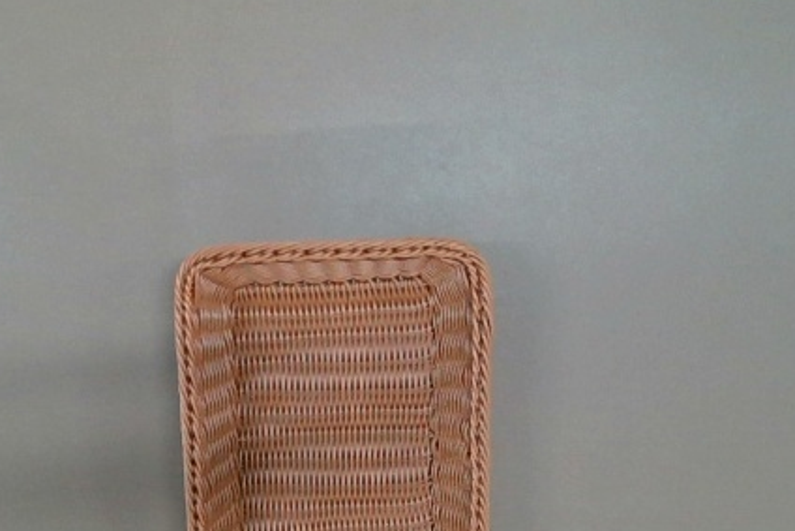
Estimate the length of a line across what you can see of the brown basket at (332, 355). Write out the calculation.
True size ~ 23.9 cm
Edges: (184, 452), (486, 442)
Apparent size = sqrt((486 - 184)**2 + (452 - 442)**2) = 302 px
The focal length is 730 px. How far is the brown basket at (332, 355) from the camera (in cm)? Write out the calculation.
Depth = focal length * true size / apparent size = 730 * 23.9 / 302 = 57.8 cm
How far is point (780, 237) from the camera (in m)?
0.597
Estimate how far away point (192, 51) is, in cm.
58.3
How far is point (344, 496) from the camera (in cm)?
63.7
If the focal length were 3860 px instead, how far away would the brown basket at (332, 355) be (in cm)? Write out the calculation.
Depth = focal length * true size / apparent size = 3860 * 23.9 / 302 = 305.5 cm
